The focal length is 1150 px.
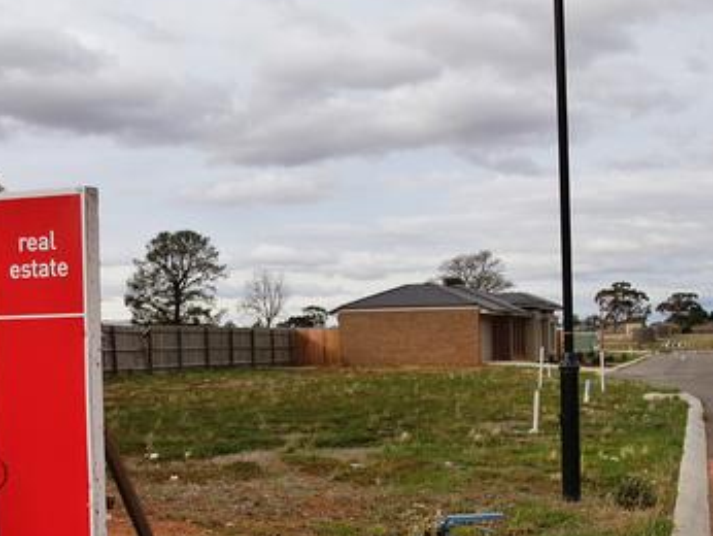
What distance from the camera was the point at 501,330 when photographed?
62.9m

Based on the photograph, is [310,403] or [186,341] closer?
[310,403]

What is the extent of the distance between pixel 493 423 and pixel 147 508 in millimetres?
10068

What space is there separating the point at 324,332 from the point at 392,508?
4759cm

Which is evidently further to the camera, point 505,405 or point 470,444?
point 505,405

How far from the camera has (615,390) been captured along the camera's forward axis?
29811mm

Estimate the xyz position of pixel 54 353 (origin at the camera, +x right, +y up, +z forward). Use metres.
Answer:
(-1.04, -0.29, 3.90)

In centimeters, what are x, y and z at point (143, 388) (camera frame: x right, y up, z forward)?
(-611, -345, 3244)

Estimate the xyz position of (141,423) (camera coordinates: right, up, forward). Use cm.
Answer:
(-376, -271, 1973)

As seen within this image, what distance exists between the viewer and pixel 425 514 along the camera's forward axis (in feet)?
31.9

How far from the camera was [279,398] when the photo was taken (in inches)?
1054

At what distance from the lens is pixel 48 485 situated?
3.87 metres

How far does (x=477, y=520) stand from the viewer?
5.25m

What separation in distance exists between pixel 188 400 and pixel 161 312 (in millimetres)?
48342

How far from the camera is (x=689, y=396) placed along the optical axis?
27.7 meters

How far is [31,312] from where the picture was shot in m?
3.93

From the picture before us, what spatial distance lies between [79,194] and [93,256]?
21 cm

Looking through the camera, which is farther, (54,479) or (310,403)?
(310,403)

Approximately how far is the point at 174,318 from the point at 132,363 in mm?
32318

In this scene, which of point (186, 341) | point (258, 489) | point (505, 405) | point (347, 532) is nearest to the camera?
point (347, 532)

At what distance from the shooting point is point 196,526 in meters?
9.37

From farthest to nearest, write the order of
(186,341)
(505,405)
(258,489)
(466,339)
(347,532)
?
(466,339)
(186,341)
(505,405)
(258,489)
(347,532)

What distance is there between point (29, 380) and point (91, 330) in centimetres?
31
